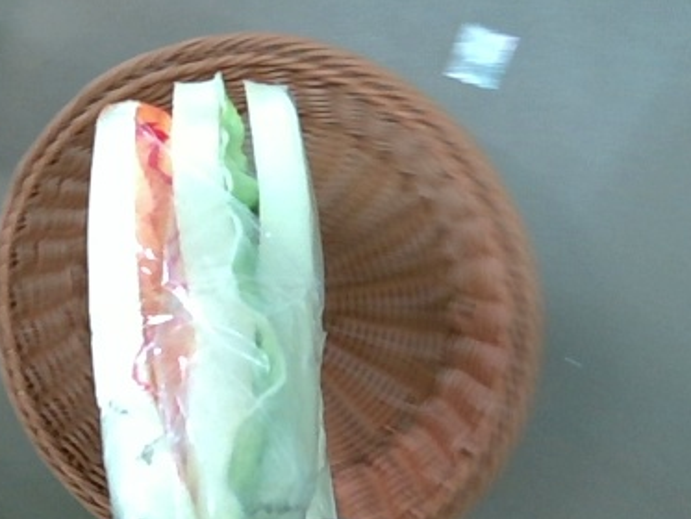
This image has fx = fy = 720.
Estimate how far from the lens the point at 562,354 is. 0.420 metres
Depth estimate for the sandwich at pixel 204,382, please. 0.131 metres
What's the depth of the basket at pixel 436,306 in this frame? 0.407 metres
